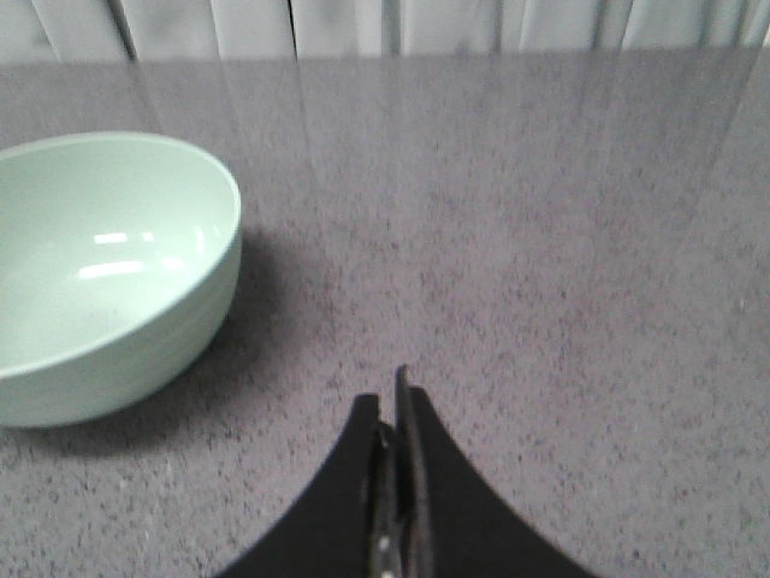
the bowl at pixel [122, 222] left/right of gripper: left
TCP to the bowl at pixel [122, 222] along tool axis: 29.3 cm
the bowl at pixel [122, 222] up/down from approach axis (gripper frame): down 3.7 cm
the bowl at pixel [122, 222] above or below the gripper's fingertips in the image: above
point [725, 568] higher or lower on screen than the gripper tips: lower
